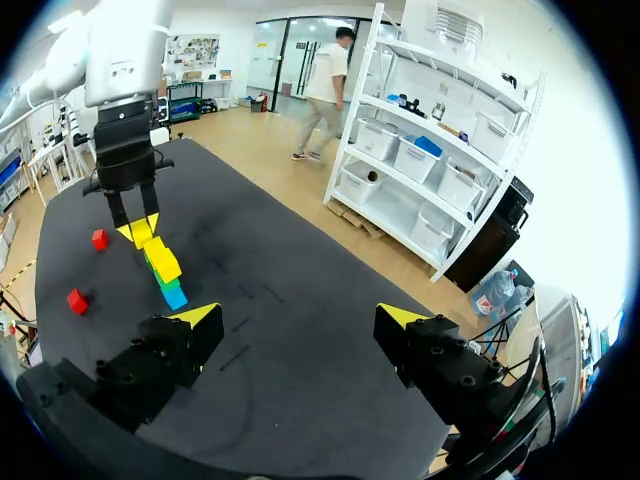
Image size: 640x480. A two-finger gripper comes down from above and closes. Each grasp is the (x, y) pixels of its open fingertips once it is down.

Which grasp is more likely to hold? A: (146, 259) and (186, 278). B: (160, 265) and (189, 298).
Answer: A

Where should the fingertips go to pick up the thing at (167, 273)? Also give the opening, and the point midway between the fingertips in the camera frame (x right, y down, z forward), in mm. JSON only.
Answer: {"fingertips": [[149, 276], [182, 260]], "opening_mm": 59, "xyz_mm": [-205, 51, 254]}

